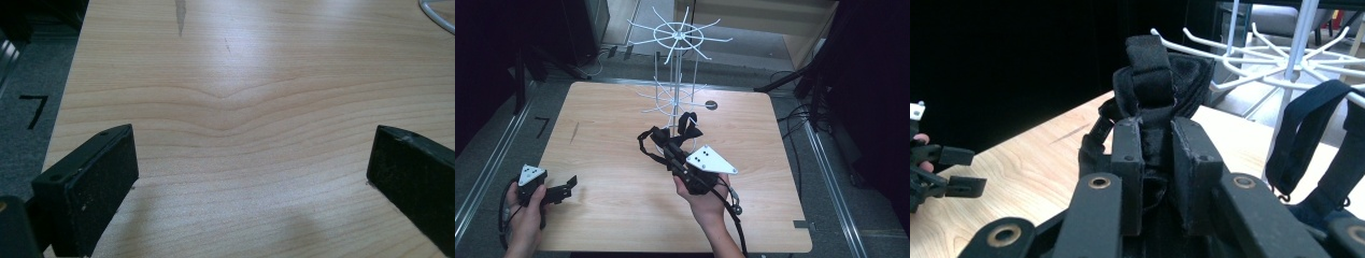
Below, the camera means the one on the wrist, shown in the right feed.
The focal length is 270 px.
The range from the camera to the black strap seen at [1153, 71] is 10.7 centimetres.
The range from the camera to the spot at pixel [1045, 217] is 33.6 centimetres.
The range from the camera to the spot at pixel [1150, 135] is 10.6 centimetres.
